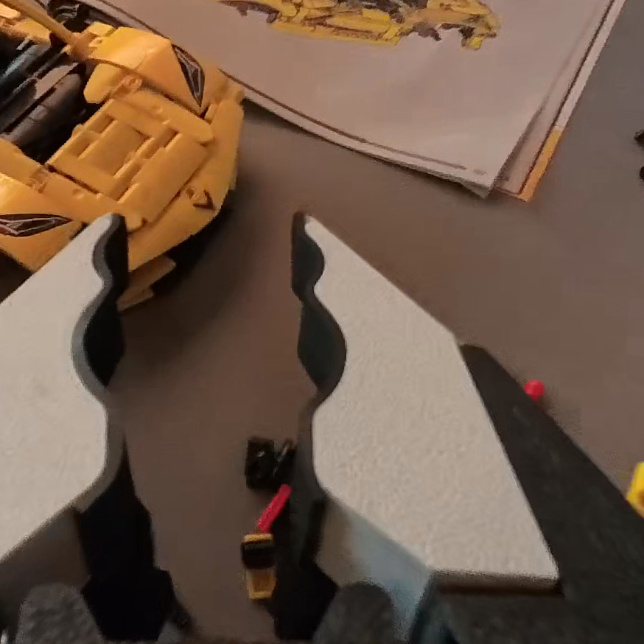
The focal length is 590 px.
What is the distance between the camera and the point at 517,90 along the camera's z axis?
0.294m

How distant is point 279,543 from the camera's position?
0.179 m

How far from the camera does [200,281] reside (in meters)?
0.228

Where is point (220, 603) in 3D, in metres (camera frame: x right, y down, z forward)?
(-0.031, 0.079, 0.172)

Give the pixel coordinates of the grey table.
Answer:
(505, 343)

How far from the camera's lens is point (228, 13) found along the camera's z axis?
11.85 inches

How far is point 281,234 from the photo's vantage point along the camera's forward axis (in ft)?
0.794

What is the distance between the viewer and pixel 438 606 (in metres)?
0.067

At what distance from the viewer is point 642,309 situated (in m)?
0.235

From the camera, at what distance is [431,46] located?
1.013ft

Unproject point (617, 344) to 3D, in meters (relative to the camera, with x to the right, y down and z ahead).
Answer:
(0.097, 0.006, 0.227)
